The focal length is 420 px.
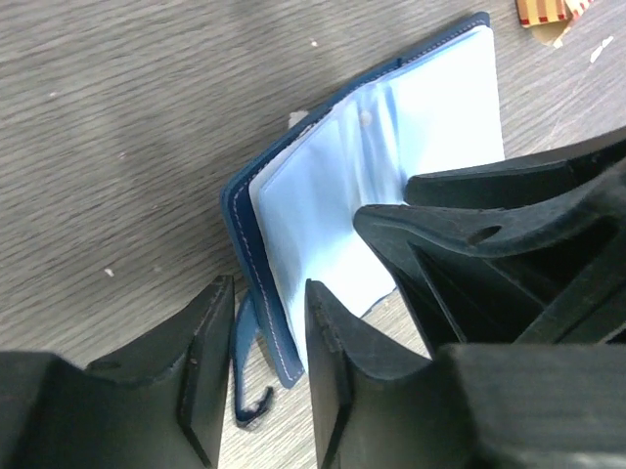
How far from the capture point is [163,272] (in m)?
0.14

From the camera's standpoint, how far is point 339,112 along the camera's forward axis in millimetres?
157

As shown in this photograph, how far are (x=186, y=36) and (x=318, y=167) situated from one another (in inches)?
2.45

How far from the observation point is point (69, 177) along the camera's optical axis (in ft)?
0.37

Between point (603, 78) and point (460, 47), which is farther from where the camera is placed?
point (603, 78)

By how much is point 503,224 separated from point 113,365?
3.72 inches

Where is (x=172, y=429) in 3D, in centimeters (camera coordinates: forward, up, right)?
(6.2, -2.9, -2.1)

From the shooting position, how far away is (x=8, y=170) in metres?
0.10

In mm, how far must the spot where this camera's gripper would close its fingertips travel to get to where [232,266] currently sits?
16

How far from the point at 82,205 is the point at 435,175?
131 millimetres

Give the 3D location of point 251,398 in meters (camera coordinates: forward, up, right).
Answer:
(0.181, -0.071, -0.027)

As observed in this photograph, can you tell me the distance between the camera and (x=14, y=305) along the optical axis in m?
0.11

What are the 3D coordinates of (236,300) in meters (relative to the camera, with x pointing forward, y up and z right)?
(0.161, -0.025, -0.030)

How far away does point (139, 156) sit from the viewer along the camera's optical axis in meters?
0.12

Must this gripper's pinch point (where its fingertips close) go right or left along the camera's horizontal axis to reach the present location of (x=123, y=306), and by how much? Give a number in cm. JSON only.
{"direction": "left", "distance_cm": 4.5}

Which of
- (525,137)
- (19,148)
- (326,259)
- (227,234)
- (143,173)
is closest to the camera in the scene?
(19,148)

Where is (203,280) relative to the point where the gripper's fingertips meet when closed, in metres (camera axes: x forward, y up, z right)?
(0.001, 0.002, -0.023)

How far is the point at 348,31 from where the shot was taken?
0.16 m

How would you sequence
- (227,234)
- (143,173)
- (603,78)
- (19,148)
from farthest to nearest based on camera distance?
(603,78)
(227,234)
(143,173)
(19,148)

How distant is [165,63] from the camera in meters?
0.12

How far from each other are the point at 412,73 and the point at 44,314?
0.16 meters

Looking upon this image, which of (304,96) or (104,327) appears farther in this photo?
(304,96)

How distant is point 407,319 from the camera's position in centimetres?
23.4

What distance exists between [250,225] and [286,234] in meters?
0.02

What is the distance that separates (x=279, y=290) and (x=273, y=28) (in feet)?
0.30

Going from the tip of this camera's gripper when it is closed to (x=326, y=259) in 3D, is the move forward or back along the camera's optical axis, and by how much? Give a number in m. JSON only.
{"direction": "forward", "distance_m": 0.025}

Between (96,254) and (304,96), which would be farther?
(304,96)
